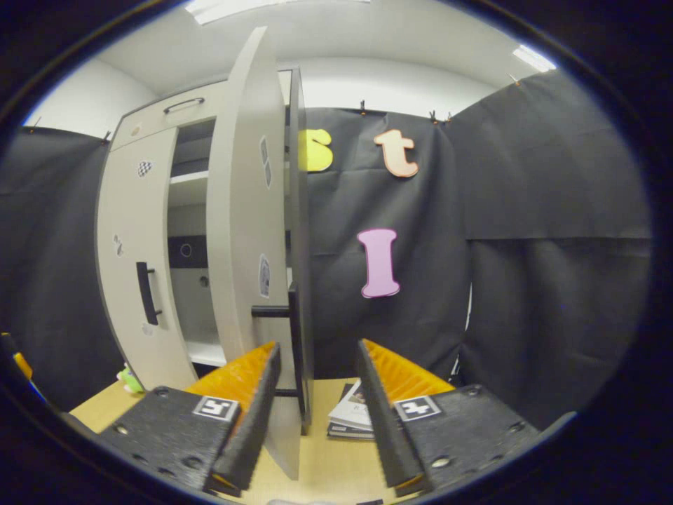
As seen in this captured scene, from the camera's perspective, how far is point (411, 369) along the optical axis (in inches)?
3.54

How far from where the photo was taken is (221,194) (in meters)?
0.10

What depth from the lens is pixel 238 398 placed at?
60 millimetres

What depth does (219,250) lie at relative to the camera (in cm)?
10.0

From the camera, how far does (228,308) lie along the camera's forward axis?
10.1 centimetres

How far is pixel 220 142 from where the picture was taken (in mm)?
97

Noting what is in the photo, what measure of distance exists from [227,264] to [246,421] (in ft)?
0.27

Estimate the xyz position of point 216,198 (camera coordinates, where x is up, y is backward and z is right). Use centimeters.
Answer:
(3.1, -9.8, -5.9)

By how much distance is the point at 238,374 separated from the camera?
0.08 m

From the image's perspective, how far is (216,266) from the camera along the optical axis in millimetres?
100

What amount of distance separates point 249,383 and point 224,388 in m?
0.01

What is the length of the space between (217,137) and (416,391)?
16.9 cm

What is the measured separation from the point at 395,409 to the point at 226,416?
2.09 inches

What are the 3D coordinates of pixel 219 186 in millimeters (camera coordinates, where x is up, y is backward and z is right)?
(38, -98, -58)

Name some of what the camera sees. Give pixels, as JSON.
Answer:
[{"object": "small green toy", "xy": [130, 379]}]
